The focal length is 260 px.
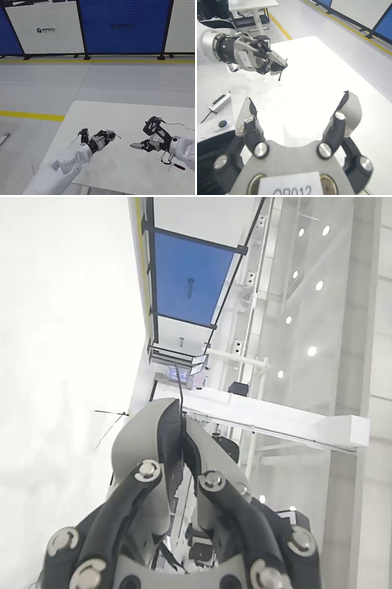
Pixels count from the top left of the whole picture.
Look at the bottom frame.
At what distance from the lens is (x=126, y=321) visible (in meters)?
0.529

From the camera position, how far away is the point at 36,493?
0.278 metres

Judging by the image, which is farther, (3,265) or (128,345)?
(128,345)

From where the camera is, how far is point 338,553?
4313 millimetres

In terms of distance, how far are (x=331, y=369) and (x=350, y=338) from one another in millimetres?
840

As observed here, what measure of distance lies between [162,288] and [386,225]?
5.563 meters

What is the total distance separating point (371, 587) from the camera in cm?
367.9

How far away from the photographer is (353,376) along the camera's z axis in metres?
5.698

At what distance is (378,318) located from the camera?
5387mm

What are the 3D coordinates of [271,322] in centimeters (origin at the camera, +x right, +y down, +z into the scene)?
(227.5, -209.2, 759.5)

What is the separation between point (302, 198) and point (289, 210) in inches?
22.76

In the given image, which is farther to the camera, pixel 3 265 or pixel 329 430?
pixel 329 430

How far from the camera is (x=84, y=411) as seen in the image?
39.3 centimetres

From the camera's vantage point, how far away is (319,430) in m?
5.066

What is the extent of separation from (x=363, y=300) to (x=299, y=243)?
3.005 metres

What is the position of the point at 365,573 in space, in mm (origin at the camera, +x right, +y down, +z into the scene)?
(2787, 2966, 3734)

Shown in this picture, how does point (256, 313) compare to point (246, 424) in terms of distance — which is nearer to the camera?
point (246, 424)
